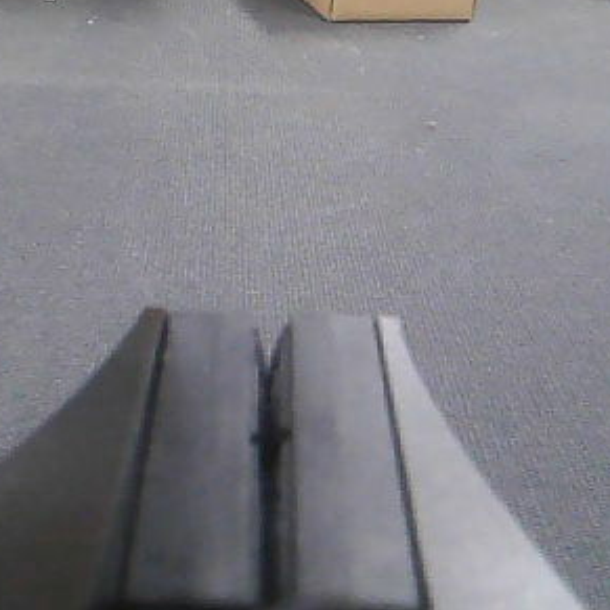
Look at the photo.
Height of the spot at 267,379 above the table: 14.4 cm
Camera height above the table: 20.7 cm
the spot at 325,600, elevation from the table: 14.8 cm
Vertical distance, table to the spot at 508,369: 0.0 cm
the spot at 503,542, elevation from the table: 14.9 cm
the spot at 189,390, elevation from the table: 14.5 cm
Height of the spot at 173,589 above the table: 14.8 cm
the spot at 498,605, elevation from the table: 15.0 cm
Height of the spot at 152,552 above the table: 14.8 cm
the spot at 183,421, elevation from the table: 14.5 cm
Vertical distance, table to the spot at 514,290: 0.0 cm
